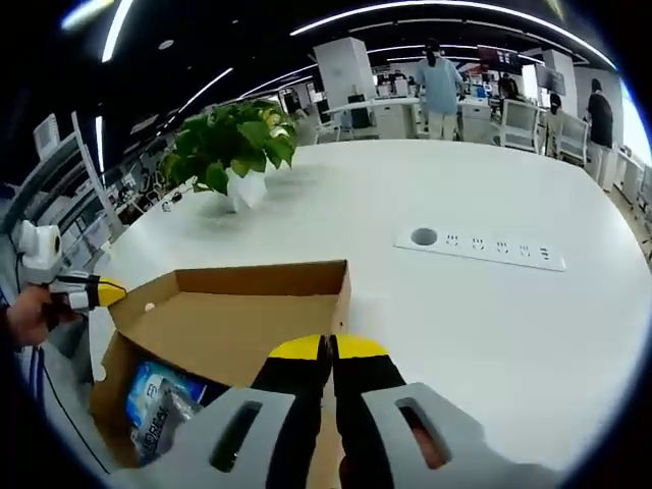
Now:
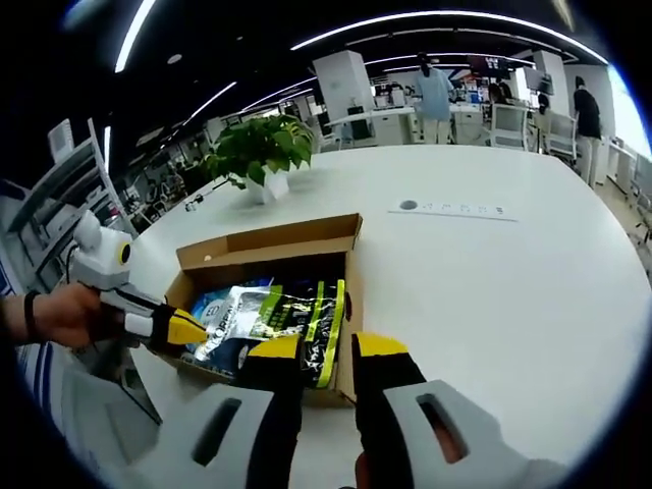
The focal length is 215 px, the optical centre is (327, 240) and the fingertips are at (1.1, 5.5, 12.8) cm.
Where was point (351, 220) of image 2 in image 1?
[336, 270]
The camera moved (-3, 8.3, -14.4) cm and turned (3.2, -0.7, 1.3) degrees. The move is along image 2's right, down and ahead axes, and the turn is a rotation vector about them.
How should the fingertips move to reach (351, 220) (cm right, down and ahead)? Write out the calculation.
Same point in image 1: (336, 270)
Lens distortion: small
Without the rotation = (336, 270) rotated by (-3.2, 0.7, -1.3) degrees = (340, 282)
Parallax in y = 282 - 220 = 62 px
Pixels from centre = 282 - 240 = 42 px
Depth = (focal length · move down - pixels from centre · move ahead) / parallax = (215 · 8.3 - 42 · (-14.4)) / 62 = (1784.5 - (-604.8)) / 62 = 2389.3 / 62 = 38.5 cm
Right of the camera ≈ 4.5 cm
Down from the camera ≈ -3.7 cm
From the fingertips = (right, down, depth) - fingertips = (4.5, -3.7, 38.5) - (1.1, 5.5, 12.8) = (3.4, -9.2, 25.7) cm
Between the fingers? no
